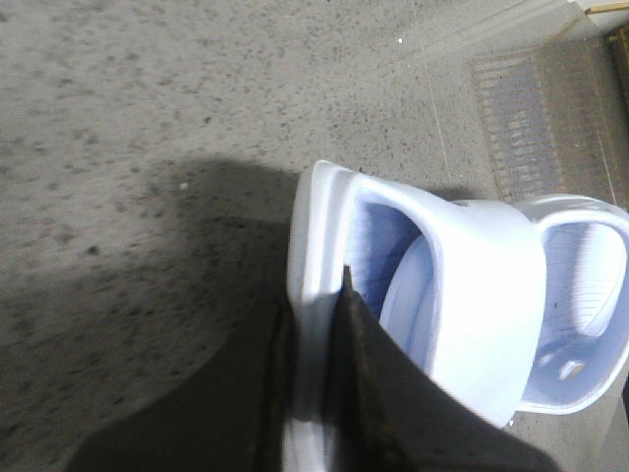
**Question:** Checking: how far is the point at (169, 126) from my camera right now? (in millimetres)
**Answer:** 166mm

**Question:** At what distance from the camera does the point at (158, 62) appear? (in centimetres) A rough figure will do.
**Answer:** 17cm

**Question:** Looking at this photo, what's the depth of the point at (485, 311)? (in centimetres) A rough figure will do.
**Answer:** 16cm

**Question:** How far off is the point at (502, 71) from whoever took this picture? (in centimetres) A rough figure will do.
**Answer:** 49cm

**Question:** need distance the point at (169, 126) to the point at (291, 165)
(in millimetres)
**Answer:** 61mm

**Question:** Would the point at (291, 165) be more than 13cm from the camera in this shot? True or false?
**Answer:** True

